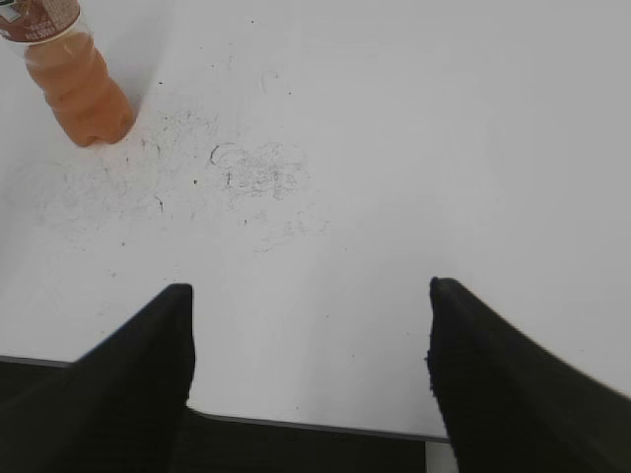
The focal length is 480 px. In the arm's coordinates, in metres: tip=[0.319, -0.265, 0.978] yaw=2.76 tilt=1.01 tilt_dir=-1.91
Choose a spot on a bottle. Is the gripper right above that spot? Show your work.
Bottle: at (46, 30)
Going straight down, the gripper lands at: (329, 450)
Gap right in the image ≈ -0.183 m
Gap up in the image ≈ 0.250 m
Image right, in the arm's axes = (cos(yaw), sin(yaw)) = (cos(2.76), sin(2.76)) = (-0.928, 0.372)
Image up, in the arm's axes = (-sin(yaw), cos(yaw)) = (-0.372, -0.928)
Move = gap right * image right + gap up * image up = -0.183 * (-0.928, 0.372) + 0.250 * (-0.372, -0.928) = (0.077, -0.300) m
Goal = tip + move = (0.319, -0.265) + (0.077, -0.300) = (0.396, -0.565) m
Length of the move = sqrt(0.077^2 + (-0.300)^2) = 0.310 m
Lined up (within 0.02 m)? 0.310 >= 0.02, so no
